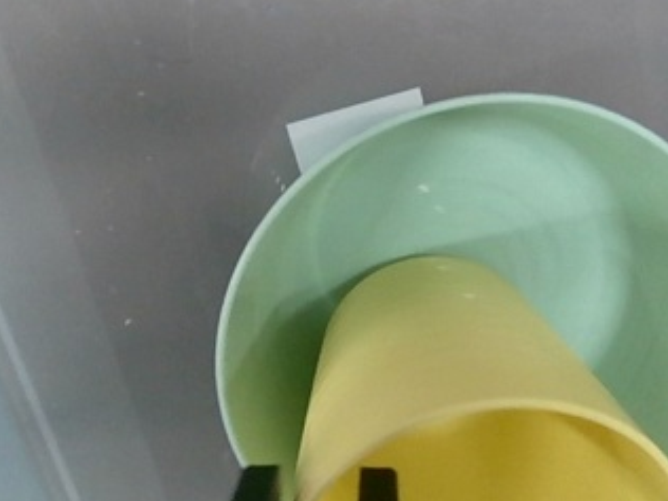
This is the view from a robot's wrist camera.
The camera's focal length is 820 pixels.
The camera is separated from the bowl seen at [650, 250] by 22 centimetres.
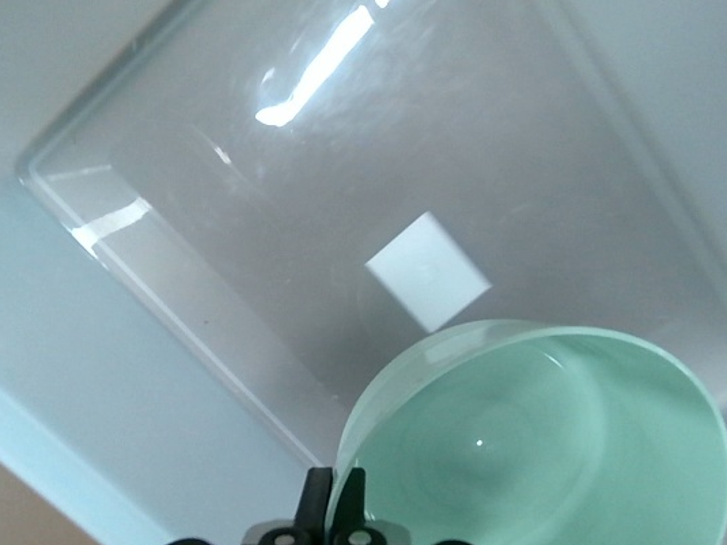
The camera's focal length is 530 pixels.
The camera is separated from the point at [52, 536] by 28 centimetres.
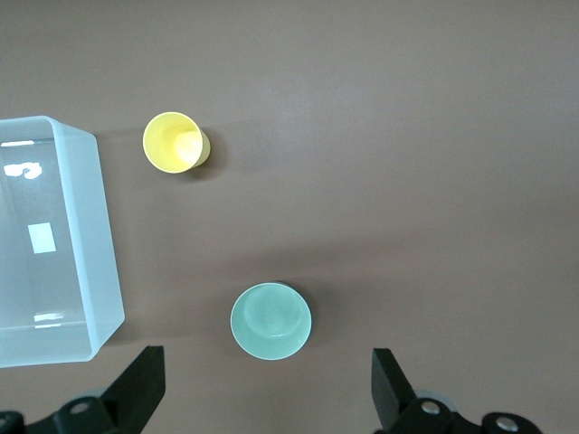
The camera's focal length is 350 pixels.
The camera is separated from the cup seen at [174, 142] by 52 centimetres.
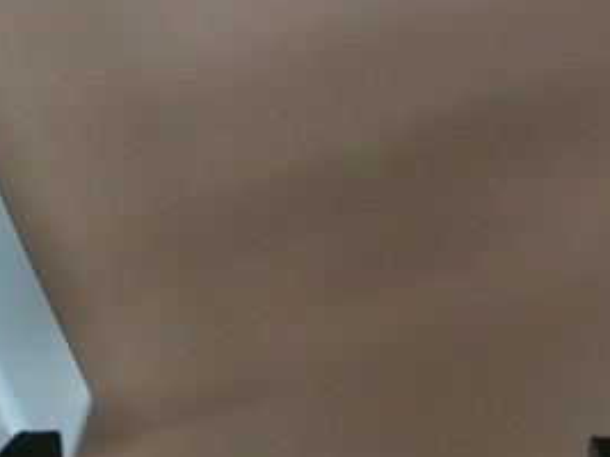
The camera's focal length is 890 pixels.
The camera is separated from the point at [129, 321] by 59 centimetres.
